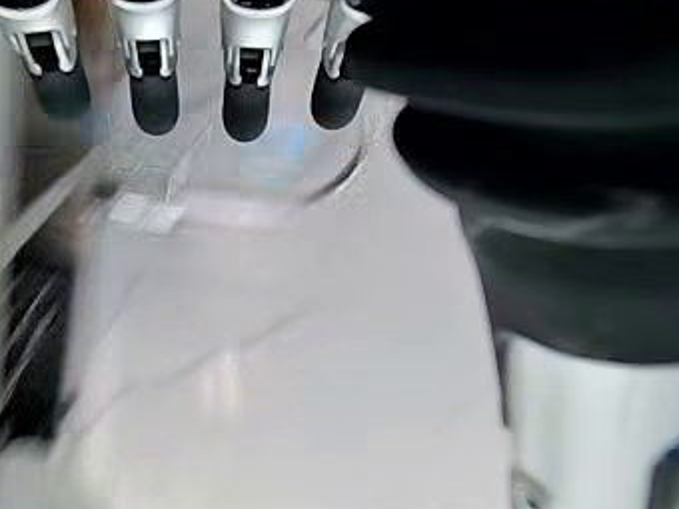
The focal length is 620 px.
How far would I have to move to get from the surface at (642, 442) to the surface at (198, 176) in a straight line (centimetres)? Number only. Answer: 74.5
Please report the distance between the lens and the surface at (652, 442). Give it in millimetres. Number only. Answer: 76
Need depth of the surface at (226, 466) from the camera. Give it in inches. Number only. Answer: 35.8
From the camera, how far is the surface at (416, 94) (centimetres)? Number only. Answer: 6.5
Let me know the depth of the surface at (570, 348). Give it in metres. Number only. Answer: 0.072
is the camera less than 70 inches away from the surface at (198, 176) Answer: yes
